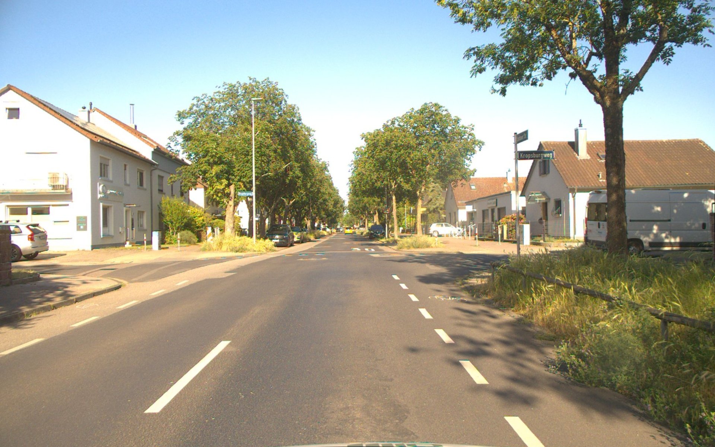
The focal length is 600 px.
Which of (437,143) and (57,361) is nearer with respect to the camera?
(57,361)

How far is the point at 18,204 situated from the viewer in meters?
34.0

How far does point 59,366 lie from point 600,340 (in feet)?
18.8

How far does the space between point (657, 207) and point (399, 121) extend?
1789 cm

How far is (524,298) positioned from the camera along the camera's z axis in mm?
10247

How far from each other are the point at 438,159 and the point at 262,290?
73.5ft

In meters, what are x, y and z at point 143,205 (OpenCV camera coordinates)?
(-16.29, -1.03, 44.54)

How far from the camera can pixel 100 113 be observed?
46.7 meters

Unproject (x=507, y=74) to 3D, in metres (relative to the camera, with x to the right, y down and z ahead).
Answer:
(3.10, -2.99, 12.95)

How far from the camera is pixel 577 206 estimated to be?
34122mm

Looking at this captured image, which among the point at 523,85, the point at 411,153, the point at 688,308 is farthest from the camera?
the point at 411,153

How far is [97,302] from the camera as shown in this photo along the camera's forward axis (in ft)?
41.6

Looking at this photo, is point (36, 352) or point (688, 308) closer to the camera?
point (688, 308)

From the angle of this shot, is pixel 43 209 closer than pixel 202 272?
No

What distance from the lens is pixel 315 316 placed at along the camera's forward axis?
31.7 feet

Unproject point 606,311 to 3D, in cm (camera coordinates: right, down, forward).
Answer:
(270, 97, 668)

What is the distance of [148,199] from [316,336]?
41004mm

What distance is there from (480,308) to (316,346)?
4255mm

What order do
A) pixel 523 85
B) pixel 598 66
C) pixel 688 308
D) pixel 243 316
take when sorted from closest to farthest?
pixel 688 308 < pixel 243 316 < pixel 598 66 < pixel 523 85

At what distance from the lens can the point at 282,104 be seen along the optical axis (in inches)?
1821

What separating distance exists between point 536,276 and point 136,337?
668 cm

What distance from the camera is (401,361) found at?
6.53 m

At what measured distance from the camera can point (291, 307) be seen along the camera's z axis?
10568 millimetres
